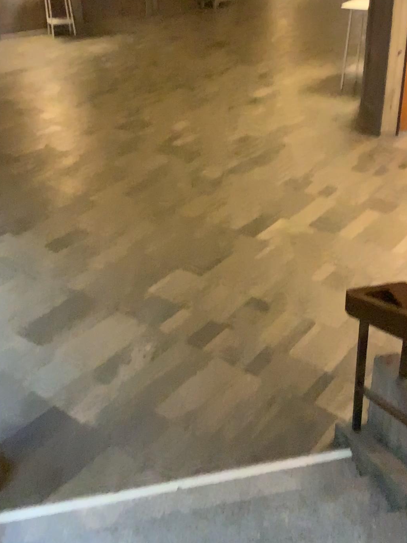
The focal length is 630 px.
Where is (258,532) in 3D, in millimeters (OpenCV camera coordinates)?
(231, 1093, 2699)

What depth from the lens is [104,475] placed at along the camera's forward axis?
3396 mm

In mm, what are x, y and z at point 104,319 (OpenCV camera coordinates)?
(-721, 349, 4650)

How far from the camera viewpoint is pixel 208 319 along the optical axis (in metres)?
4.60

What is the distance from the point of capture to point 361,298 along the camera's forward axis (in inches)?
121

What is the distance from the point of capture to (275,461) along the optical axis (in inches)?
135

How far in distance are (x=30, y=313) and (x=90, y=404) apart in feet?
3.72

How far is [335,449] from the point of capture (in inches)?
136

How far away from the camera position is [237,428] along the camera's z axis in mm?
3674

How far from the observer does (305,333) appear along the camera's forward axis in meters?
4.40

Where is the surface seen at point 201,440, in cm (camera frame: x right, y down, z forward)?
(-1, 95, 361)

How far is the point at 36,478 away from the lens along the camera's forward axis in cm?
337

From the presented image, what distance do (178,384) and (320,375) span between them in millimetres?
904

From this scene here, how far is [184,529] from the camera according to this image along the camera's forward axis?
2.80 meters
